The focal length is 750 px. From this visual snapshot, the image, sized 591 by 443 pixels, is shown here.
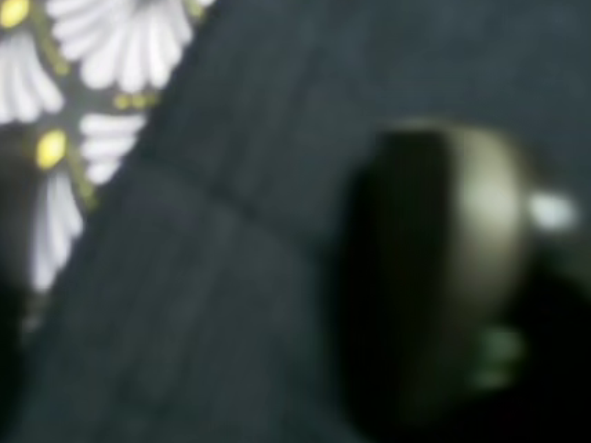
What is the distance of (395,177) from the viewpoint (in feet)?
0.328

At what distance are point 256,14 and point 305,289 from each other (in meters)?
0.055

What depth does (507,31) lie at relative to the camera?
5.37 inches

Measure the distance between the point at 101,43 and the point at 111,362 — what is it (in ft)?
0.194

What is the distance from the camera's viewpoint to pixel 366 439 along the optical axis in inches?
3.86

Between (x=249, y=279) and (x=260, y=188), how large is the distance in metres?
0.014

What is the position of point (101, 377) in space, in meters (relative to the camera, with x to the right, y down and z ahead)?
(-0.026, 0.021, 0.097)

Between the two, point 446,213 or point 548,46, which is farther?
point 548,46

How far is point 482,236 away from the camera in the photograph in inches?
3.35

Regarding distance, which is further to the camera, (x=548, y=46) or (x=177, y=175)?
(x=548, y=46)

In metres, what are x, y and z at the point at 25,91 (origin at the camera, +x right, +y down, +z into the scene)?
(-0.046, -0.022, 0.123)

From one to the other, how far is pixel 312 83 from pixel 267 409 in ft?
0.180

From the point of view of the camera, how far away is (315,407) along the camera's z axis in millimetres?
99

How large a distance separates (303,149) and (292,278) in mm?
20

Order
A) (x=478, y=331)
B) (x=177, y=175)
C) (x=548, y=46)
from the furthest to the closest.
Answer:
(x=548, y=46)
(x=177, y=175)
(x=478, y=331)

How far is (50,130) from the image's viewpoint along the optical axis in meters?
0.121

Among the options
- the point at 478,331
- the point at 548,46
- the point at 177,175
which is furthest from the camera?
the point at 548,46

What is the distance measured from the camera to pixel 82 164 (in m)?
0.119

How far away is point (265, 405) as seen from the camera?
0.099 meters

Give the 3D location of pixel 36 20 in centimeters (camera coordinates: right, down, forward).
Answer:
(-4.6, -3.6, 12.9)

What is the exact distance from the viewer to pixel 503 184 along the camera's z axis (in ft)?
0.285

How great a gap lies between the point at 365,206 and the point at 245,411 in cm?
3.3
